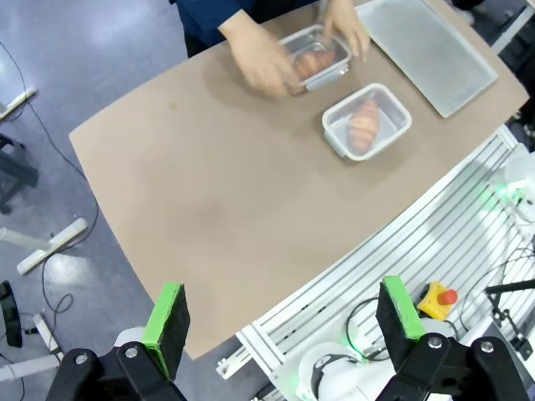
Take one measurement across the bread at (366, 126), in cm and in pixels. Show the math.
Physical size ≈ 6.9 cm
Endpoints: (348, 126), (378, 126)
Size in pixels = 378 − 348 = 30 px
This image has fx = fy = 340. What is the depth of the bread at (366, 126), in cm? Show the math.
Distance = focal length × physical size ÷ size in pixels = 340 × 6.9 ÷ 30 = 78.2 cm
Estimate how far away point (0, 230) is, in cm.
103.5
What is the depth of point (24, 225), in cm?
147.6
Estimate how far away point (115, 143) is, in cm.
72.3
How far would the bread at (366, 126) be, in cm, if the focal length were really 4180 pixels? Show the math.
Distance = focal length × physical size ÷ size in pixels = 4180 × 6.9 ÷ 30 = 961.4 cm
